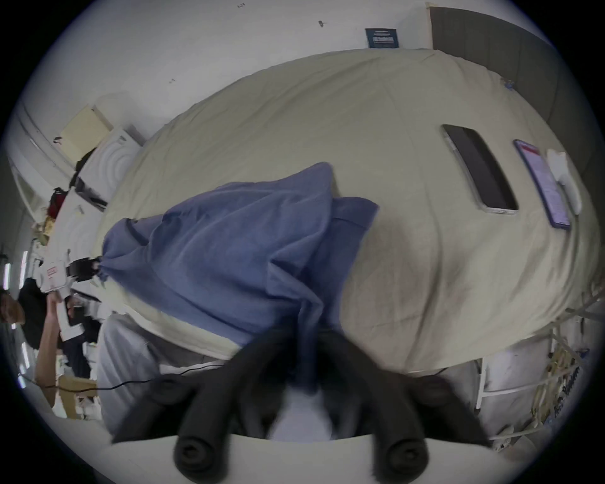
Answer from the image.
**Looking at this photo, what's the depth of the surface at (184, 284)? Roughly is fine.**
17 centimeters.

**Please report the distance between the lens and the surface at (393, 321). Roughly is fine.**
12 centimeters.

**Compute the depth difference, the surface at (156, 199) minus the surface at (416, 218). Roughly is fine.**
16 centimeters.

